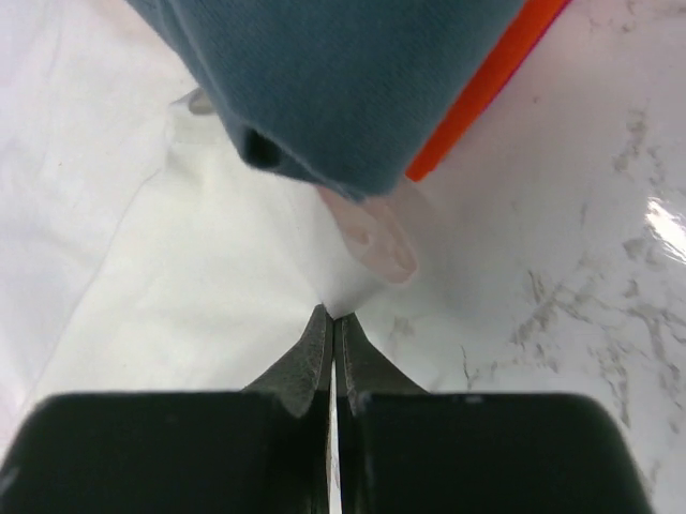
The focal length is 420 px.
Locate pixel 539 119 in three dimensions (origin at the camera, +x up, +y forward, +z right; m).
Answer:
(0.042, 0.125, 0.060)

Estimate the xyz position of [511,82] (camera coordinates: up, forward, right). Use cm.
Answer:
(5.4, 12.8, 5.2)

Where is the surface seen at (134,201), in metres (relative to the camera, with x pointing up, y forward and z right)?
(0.029, 0.218, -0.108)

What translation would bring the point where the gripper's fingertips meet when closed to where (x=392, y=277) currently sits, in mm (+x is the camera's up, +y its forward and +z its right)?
(14, 1, 20)

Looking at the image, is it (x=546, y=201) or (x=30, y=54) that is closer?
(x=546, y=201)

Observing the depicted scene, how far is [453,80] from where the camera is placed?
67 mm

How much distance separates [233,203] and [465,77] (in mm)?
131

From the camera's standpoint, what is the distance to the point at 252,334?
188mm

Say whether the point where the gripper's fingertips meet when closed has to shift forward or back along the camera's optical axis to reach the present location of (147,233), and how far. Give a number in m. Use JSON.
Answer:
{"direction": "forward", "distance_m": 0.066}

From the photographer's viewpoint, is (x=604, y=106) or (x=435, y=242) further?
(x=435, y=242)

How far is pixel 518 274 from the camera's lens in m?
0.134

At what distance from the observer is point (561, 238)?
0.127 meters

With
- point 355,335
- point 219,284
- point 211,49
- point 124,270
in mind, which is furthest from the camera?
point 124,270

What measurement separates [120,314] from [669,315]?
24.8 centimetres

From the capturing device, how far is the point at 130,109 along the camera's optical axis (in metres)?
0.211

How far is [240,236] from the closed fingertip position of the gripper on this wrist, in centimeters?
6.0

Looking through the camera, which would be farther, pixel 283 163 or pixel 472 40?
pixel 283 163

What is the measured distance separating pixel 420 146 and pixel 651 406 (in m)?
0.110

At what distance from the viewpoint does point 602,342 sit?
0.126 meters

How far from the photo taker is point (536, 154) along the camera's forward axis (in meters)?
0.127

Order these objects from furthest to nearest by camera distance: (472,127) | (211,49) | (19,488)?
(472,127)
(211,49)
(19,488)

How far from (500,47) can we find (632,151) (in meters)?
0.051

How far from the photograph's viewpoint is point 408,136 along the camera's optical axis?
0.070m

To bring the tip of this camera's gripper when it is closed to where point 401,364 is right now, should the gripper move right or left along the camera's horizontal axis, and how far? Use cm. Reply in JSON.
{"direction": "right", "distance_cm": 2.5}

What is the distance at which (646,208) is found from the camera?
0.116 metres

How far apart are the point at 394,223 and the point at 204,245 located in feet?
0.310

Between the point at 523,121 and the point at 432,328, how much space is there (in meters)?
0.075
